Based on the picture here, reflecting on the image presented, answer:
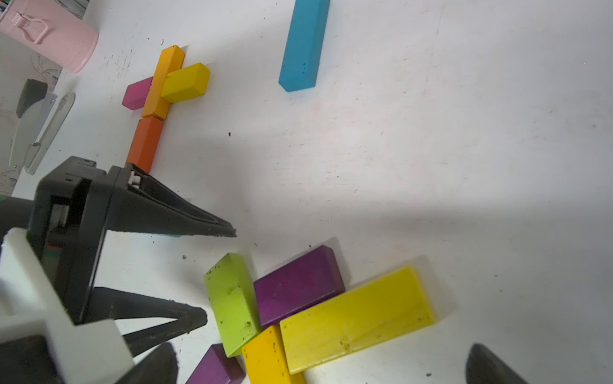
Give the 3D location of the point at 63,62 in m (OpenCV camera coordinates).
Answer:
(-0.456, -0.226, 0.557)

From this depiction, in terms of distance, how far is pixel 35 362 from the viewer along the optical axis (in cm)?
9.6

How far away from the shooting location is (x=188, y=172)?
298mm

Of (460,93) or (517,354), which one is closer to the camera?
(517,354)

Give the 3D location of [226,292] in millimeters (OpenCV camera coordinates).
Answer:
(-58, 68, 212)

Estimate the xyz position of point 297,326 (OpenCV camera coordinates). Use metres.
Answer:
(-0.005, 0.077, 0.177)

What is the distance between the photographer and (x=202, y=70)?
12.74 inches

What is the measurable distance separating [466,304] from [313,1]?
24.9 centimetres

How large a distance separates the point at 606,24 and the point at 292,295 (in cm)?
22.6

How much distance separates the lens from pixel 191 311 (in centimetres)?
21.2

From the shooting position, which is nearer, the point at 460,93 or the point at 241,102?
the point at 460,93

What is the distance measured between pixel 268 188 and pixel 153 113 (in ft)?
0.647

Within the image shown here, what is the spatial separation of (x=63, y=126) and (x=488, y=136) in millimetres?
650

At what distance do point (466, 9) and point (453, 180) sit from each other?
0.115 metres

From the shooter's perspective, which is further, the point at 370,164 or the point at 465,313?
the point at 370,164

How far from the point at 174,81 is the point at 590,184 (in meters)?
0.368

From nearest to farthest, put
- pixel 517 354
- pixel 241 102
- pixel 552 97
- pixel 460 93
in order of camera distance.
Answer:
pixel 517 354 → pixel 552 97 → pixel 460 93 → pixel 241 102

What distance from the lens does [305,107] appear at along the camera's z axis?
242 mm

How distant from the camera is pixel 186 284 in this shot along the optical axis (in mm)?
252

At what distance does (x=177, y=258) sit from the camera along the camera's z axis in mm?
268

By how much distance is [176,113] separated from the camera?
34.2 cm

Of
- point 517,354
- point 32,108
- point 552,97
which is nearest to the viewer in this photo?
point 517,354

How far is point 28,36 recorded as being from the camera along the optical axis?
0.514m
